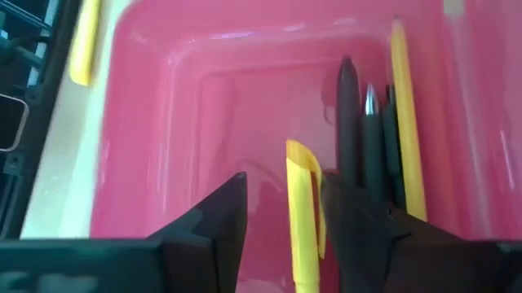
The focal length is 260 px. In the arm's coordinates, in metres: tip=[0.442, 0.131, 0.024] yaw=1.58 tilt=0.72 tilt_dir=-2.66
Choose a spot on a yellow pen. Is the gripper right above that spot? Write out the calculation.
Yellow pen: pixel (302, 212)
Spot straight below the gripper: (291, 193)
Offset right in the picture ~ 0.004 m
Offset up in the picture ~ -0.009 m
Picture right, in the arm's axes = (cos(yaw), sin(yaw)) = (cos(1.58), sin(1.58)) = (-0.009, 1.000)
Picture up, in the arm's axes = (-sin(yaw), cos(yaw)) = (-1.000, -0.009)
Move = offset right * picture right + offset up * picture up = 0.004 * (-0.009, 1.000) + (-0.009) * (-1.000, -0.009) = (0.009, 0.004) m
Goal = tip + move = (0.442, 0.131) + (0.009, 0.004) = (0.451, 0.135) m
Length of the move = sqrt(0.009**2 + 0.004**2) = 0.010 m
Lined up (within 0.02 m)? 0.010 < 0.02, so yes
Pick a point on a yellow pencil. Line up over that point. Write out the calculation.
Yellow pencil: pixel (407, 114)
Spot straight below the gripper: (291, 193)
Offset right in the picture ~ 0.051 m
Offset up in the picture ~ 0.033 m
Picture right, in the arm's axes = (cos(yaw), sin(yaw)) = (cos(1.58), sin(1.58)) = (-0.009, 1.000)
Picture up, in the arm's axes = (-sin(yaw), cos(yaw)) = (-1.000, -0.009)
Move = offset right * picture right + offset up * picture up = 0.051 * (-0.009, 1.000) + 0.033 * (-1.000, -0.009) = (-0.033, 0.051) m
Goal = tip + move = (0.442, 0.131) + (-0.033, 0.051) = (0.409, 0.182) m
Length of the move = sqrt((-0.033)**2 + 0.051**2) = 0.061 m
Already lined up (within 0.02 m)? 0.061 >= 0.02, so no
